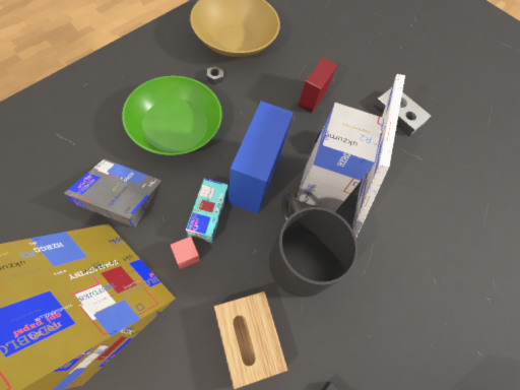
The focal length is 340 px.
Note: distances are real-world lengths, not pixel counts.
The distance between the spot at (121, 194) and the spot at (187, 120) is 16.0 cm.
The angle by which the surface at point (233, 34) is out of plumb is 90°.
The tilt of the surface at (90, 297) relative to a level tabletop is 51°.
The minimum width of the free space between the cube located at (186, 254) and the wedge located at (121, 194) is 6.1 cm.
